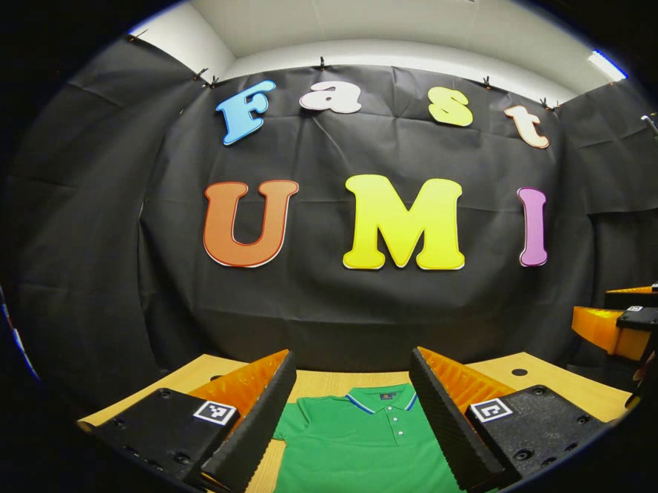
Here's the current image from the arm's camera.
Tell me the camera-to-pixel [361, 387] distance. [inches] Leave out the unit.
18.4
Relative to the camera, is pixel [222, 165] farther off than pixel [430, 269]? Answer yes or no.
yes
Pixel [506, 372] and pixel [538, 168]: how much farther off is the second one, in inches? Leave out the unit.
4.5
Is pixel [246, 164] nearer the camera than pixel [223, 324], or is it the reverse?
pixel [223, 324]
